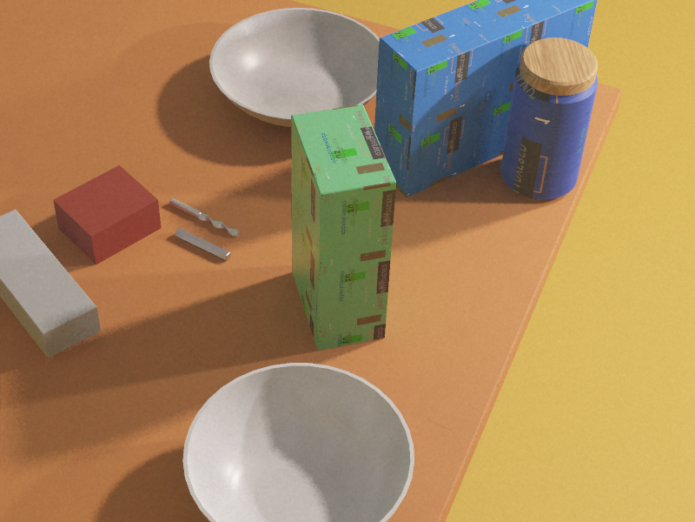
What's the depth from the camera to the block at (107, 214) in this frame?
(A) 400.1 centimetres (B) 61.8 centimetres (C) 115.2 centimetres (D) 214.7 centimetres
C

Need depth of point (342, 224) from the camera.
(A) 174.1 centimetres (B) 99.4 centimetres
B

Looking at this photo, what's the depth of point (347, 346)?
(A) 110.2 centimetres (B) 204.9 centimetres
A

